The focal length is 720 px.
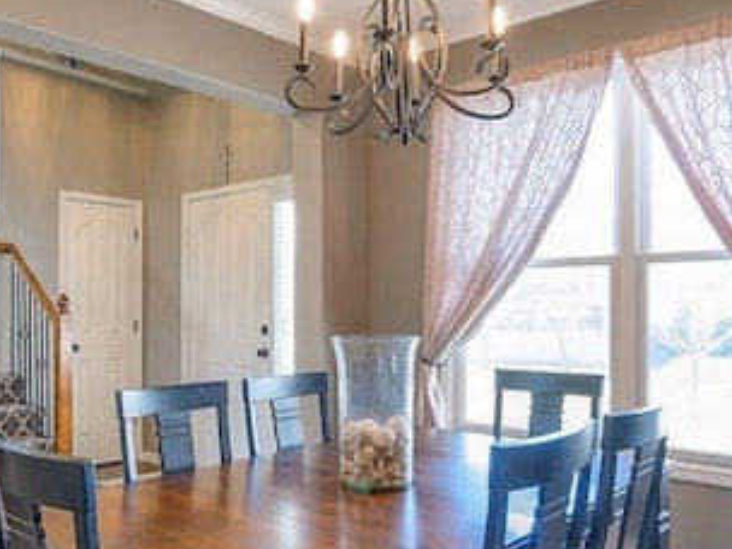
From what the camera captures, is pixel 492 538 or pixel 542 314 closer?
pixel 492 538

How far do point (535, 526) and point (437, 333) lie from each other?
233 cm

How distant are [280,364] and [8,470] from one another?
12.3 ft

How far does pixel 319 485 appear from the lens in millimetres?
2111

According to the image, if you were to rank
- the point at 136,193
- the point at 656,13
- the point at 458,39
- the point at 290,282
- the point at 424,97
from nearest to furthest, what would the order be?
the point at 424,97 < the point at 656,13 < the point at 458,39 < the point at 290,282 < the point at 136,193

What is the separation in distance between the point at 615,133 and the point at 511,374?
4.31 feet

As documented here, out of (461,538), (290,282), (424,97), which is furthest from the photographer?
(290,282)

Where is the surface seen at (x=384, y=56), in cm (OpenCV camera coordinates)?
(4, -59, 207)

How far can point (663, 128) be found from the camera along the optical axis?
3.27 meters

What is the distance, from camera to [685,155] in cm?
321

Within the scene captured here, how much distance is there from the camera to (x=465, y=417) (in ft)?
12.8

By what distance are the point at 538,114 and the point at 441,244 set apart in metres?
0.76

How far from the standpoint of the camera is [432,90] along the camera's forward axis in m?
2.10

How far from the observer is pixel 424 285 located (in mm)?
3929

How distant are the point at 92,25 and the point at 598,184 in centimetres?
238

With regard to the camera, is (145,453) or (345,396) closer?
(345,396)

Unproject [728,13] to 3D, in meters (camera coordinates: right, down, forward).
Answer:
(1.44, -1.04, 3.24)

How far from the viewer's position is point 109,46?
9.86 feet

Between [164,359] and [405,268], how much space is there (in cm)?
255

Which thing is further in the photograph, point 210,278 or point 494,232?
point 210,278

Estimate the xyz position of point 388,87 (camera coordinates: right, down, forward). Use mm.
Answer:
(53, -529, 2151)

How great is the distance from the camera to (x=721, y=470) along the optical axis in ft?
10.4

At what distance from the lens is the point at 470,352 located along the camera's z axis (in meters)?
3.90
